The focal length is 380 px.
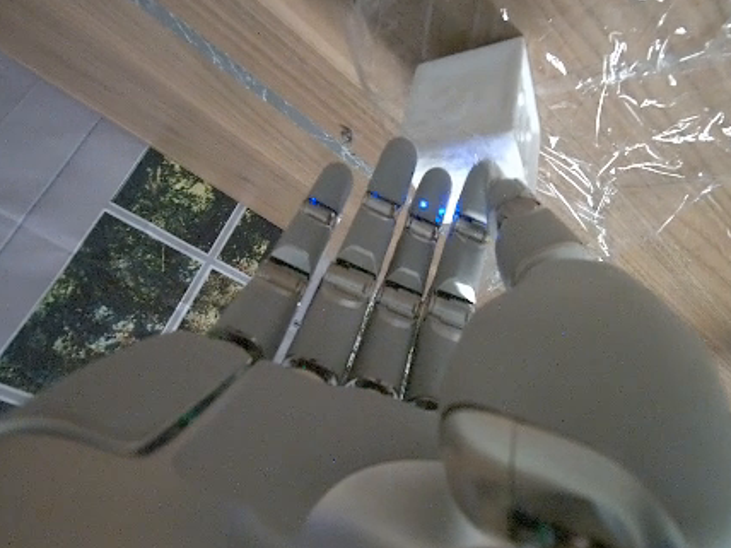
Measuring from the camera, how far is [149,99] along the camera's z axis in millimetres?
397

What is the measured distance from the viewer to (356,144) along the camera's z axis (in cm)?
29.6

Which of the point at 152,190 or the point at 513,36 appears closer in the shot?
the point at 513,36

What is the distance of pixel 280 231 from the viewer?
0.557 m

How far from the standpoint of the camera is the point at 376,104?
0.249 metres

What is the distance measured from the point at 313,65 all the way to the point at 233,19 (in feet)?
0.166

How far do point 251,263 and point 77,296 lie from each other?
7.00 inches

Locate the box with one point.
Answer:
(473, 96)

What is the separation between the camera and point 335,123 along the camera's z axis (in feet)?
0.945

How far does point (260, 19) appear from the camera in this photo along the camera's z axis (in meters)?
0.238

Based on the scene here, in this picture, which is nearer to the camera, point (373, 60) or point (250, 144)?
point (373, 60)

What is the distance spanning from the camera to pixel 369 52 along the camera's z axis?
8.52 inches

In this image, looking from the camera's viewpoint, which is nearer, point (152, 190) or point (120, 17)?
point (120, 17)

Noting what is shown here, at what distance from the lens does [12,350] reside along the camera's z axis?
44.0 centimetres

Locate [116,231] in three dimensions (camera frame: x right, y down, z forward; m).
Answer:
(-0.277, -0.043, 0.490)

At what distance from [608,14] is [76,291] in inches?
20.87

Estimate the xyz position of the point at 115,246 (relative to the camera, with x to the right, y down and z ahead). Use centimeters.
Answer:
(-27.8, -2.7, 48.6)

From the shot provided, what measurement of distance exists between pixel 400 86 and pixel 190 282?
380 mm
